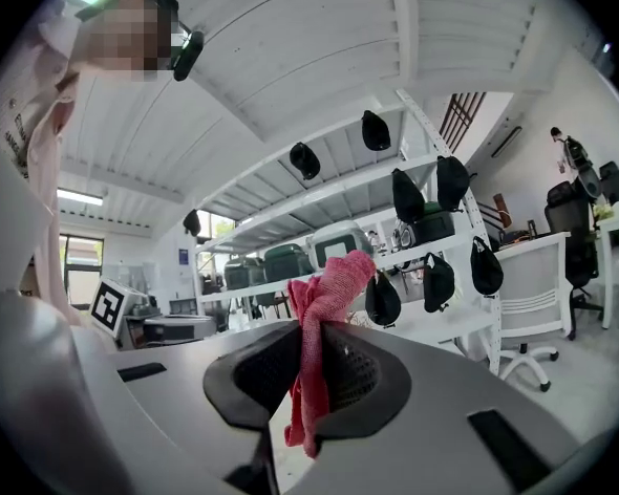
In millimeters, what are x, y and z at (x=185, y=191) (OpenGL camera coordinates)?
(-2289, 1022, -2389)

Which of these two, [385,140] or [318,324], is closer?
[318,324]

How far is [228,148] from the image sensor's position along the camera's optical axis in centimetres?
183.0

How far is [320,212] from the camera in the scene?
109.8 centimetres

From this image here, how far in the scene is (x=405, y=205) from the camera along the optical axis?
608 millimetres

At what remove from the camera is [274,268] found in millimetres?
1033

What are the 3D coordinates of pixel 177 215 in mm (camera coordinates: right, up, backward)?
(-2672, 637, -2647)

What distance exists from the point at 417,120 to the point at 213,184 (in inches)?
103.48

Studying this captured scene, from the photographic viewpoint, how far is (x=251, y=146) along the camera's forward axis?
6.013 feet

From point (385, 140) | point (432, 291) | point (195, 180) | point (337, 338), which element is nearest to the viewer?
point (337, 338)

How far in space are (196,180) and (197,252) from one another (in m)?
1.80

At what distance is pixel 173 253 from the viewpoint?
3552 mm

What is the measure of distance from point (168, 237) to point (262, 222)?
14.352 feet

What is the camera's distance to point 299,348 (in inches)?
3.77

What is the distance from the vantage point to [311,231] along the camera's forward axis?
57.69 inches

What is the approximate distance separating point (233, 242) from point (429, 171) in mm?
1519

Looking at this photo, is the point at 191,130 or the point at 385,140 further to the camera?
the point at 191,130

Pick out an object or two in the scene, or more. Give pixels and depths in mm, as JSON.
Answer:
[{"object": "cloth", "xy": [324, 293], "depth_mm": 105}]
